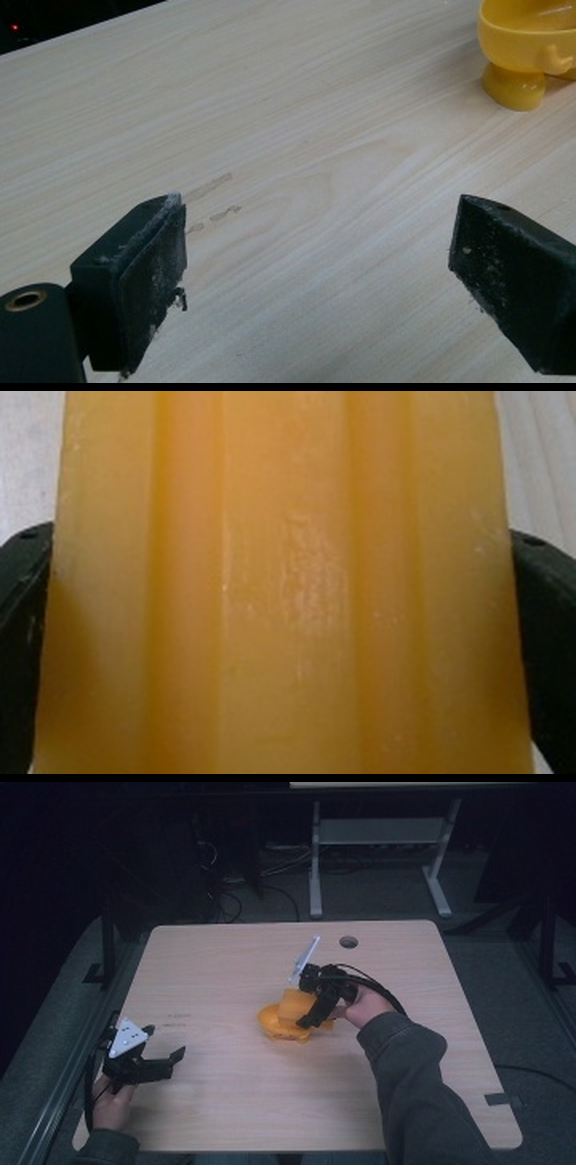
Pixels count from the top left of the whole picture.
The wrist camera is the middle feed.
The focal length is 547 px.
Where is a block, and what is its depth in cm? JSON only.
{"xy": [276, 522], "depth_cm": 7.7}
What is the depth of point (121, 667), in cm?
7.4
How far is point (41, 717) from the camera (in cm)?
7.4
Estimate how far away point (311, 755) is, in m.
0.071
